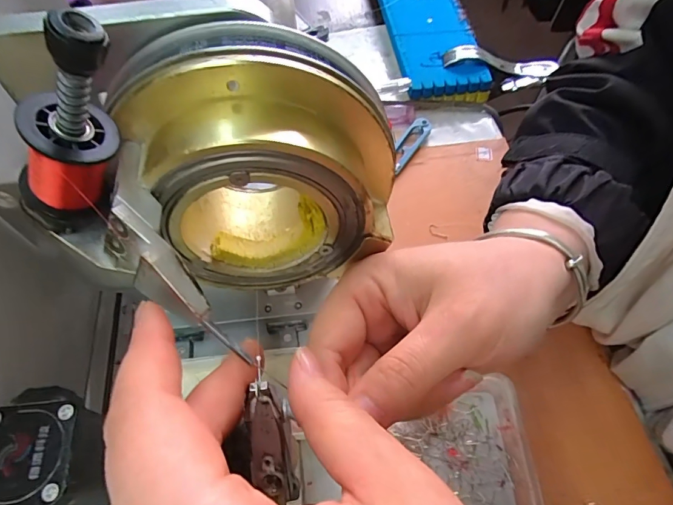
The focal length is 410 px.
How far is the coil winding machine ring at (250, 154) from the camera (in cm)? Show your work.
Endpoints: (122, 140), (393, 141)
Real span: about 11.1 cm
Apparent span = sqrt((393 - 122)^2 + (141 - 140)^2) = 271 px
Depth = focal length * real span / apparent span = 410 * 11.1 / 271 = 16.8 cm
